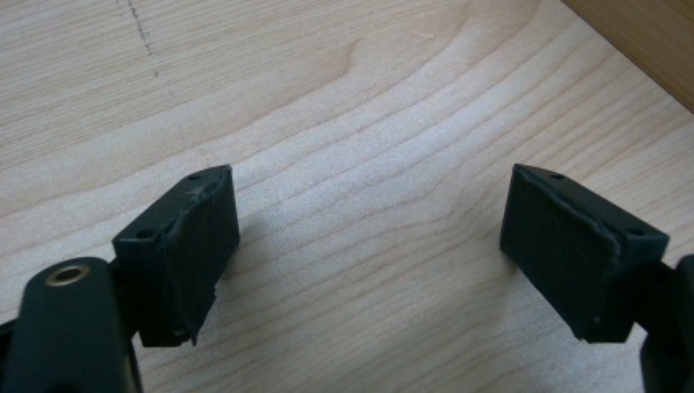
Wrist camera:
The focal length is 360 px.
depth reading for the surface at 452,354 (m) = 0.09
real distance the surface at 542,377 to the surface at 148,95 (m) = 0.15
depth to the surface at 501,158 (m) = 0.11
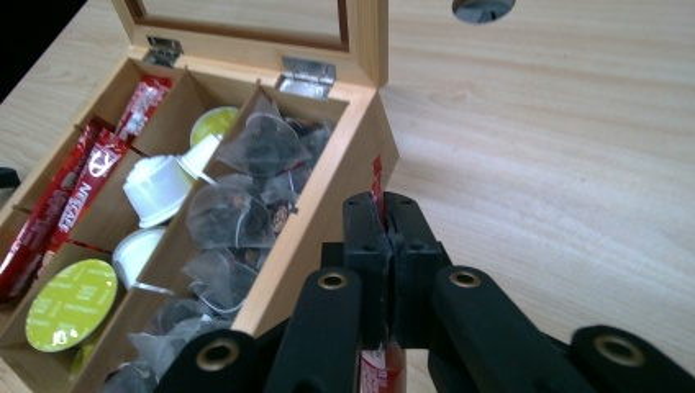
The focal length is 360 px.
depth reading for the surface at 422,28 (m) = 0.30
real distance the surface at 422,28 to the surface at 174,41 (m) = 0.20
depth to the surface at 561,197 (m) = 0.22
